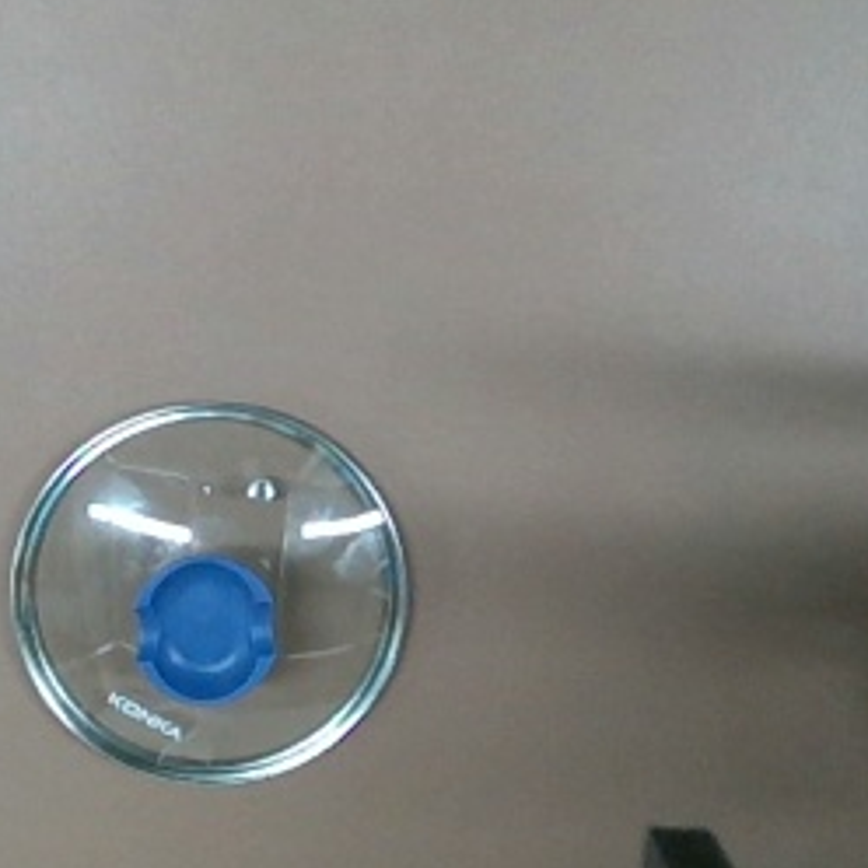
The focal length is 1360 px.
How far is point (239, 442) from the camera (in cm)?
58.9
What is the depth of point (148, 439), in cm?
58.6
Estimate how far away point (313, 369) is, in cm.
58.7
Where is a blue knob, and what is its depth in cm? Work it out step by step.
Position in the image: (204, 607)
Endpoints: (206, 558), (206, 705)
Apparent span = 705 - 558 = 147 px
True span ≈ 6.0 cm
Depth = focal length · true span / apparent span = 1360 · 6.0 / 147 = 55.5 cm
